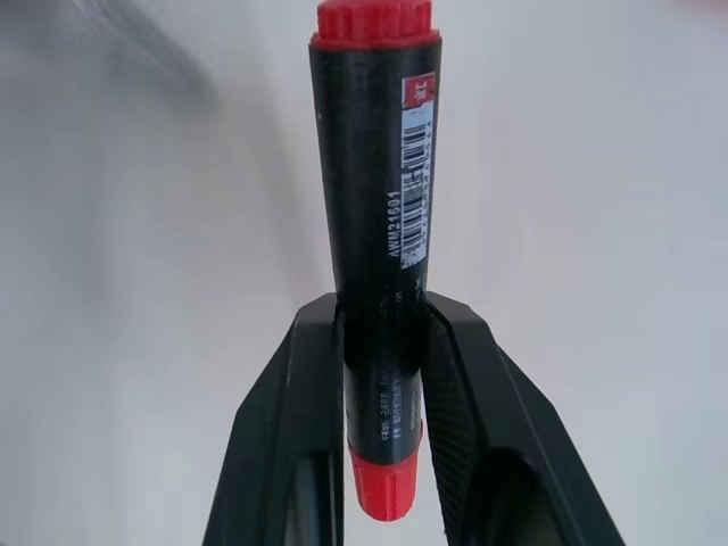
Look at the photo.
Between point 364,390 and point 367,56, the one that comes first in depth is point 367,56.
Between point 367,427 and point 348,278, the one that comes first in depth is point 348,278.
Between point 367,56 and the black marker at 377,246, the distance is 1 inch.
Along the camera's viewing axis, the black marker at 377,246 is 3 inches out.
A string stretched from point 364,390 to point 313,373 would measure 1 inch.
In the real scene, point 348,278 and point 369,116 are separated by 1 inch, point to point.
